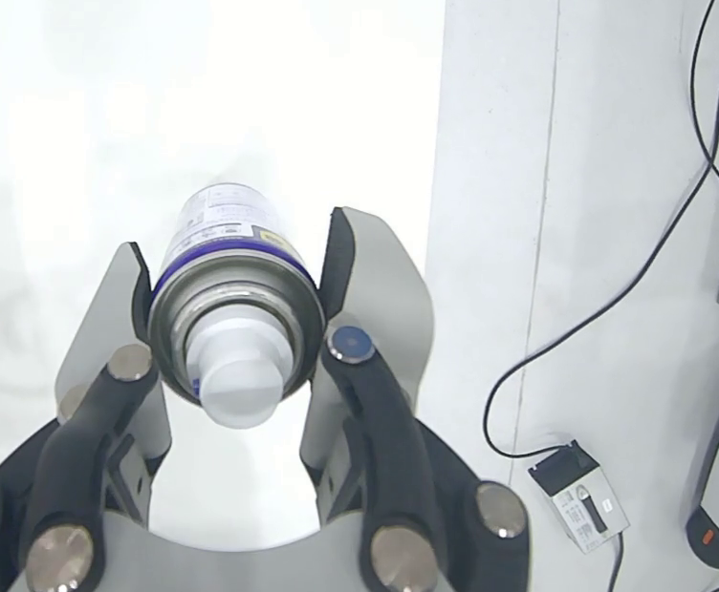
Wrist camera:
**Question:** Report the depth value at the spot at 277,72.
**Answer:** 0.186 metres.

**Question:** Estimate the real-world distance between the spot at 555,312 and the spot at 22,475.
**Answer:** 1.064 metres.

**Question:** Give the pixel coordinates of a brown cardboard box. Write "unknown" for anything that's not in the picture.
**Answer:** unknown

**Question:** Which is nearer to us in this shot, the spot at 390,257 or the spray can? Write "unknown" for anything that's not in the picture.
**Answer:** The spray can.

